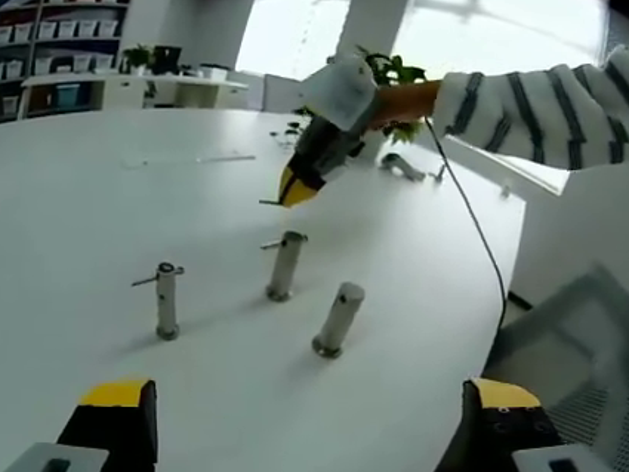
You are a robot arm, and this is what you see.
The point at (x=108, y=215) sits 32.9 centimeters from the camera.
Of the point at (x=169, y=39) and the point at (x=455, y=104), the more remote from the camera is the point at (x=169, y=39).
Measured from the camera, the point at (x=350, y=292) is 22.4 centimeters away.
